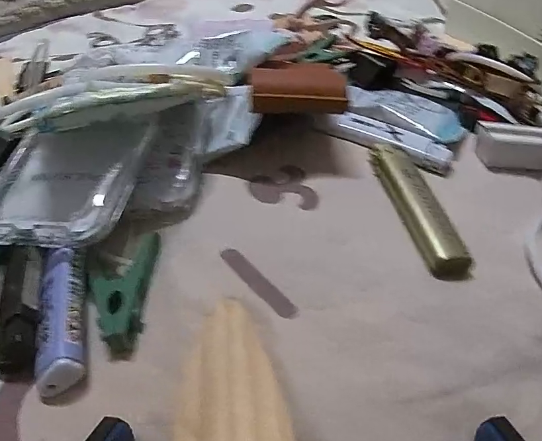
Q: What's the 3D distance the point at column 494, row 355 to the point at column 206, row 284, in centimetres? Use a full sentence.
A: The point at column 494, row 355 and the point at column 206, row 284 are 10.3 cm apart.
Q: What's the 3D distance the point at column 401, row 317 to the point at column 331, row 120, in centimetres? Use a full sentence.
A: The point at column 401, row 317 and the point at column 331, row 120 are 12.8 cm apart.
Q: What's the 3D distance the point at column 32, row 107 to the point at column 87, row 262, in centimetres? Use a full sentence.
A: The point at column 32, row 107 and the point at column 87, row 262 are 7.7 cm apart.
